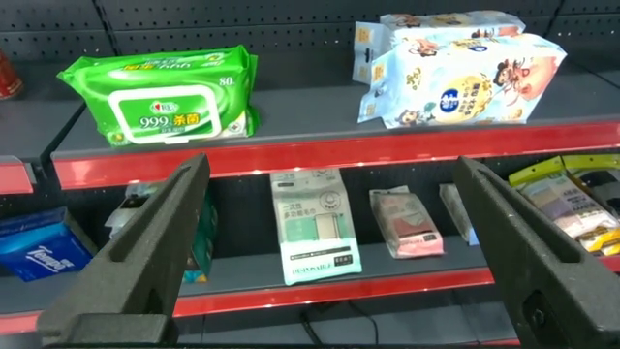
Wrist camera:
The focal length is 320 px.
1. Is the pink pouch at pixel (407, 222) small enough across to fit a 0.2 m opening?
Yes.
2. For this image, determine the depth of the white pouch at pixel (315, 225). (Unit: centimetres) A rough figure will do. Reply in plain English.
From where the picture was taken, the white pouch at pixel (315, 225) is about 71 cm away.
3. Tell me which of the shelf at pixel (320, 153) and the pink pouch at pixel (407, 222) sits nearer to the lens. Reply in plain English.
Between the shelf at pixel (320, 153) and the pink pouch at pixel (407, 222), the one that comes first in depth is the shelf.
